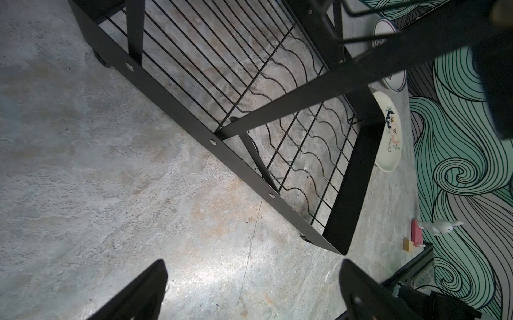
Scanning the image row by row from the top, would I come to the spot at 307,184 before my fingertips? yes
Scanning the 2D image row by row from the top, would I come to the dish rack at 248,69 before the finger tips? yes
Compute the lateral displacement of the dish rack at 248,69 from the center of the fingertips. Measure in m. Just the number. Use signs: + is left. 0.003
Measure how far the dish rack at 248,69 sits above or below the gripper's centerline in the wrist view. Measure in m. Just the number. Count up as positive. 0.086
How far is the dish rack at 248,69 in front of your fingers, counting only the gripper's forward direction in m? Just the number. 0.254
